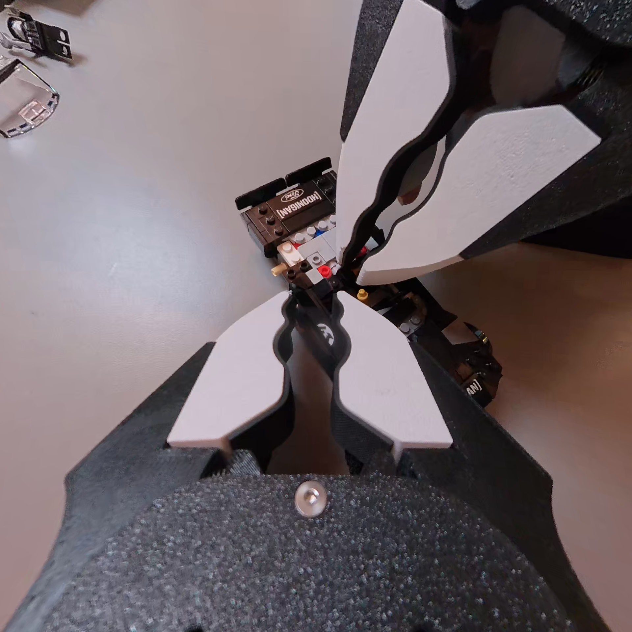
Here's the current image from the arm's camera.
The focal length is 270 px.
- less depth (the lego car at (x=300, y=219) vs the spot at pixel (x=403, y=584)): The spot at pixel (x=403, y=584).
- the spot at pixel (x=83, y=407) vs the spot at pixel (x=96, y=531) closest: The spot at pixel (x=96, y=531).
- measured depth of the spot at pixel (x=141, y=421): 0.07 meters.
